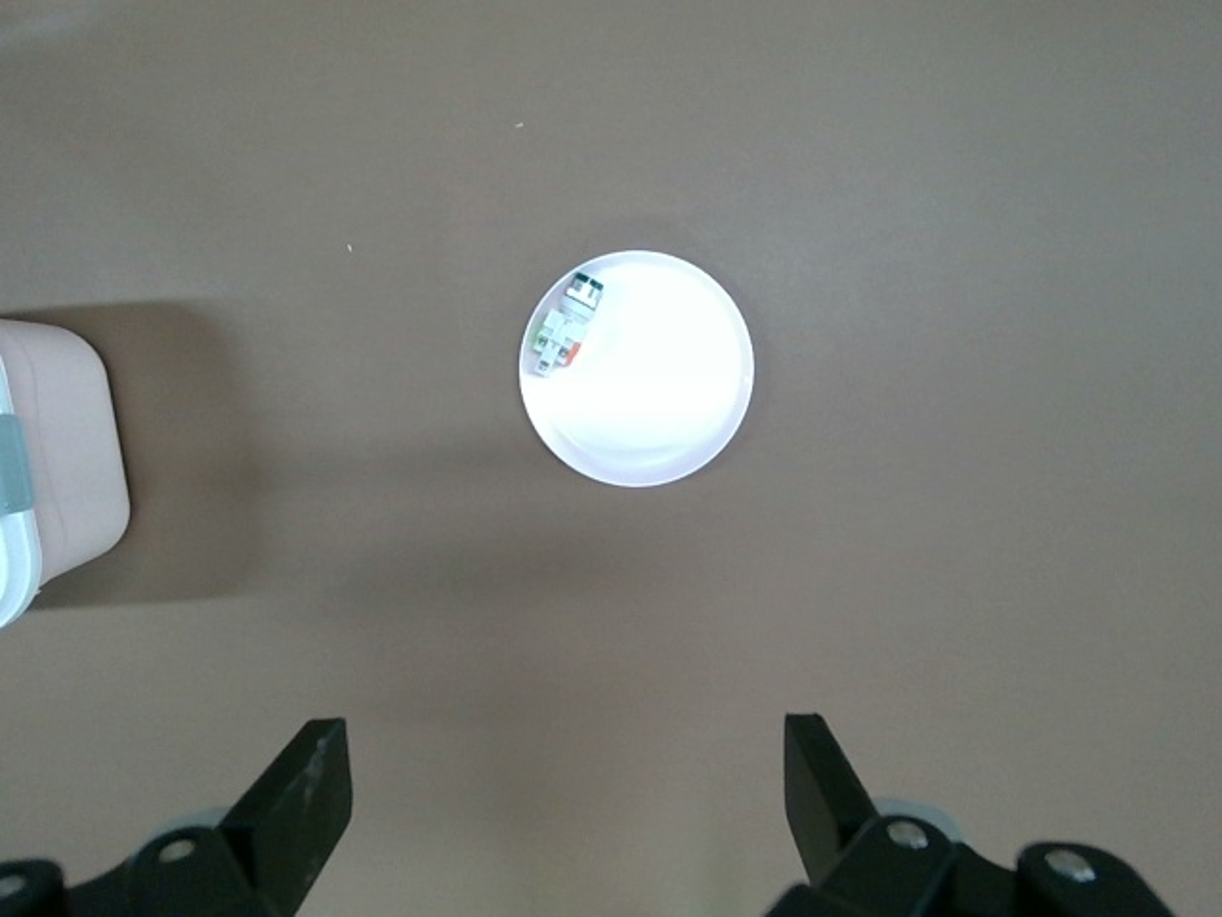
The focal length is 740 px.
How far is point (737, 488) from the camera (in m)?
0.608
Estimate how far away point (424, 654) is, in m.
0.644
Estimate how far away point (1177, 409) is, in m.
0.581
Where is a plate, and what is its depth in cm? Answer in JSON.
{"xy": [652, 400], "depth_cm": 59.7}
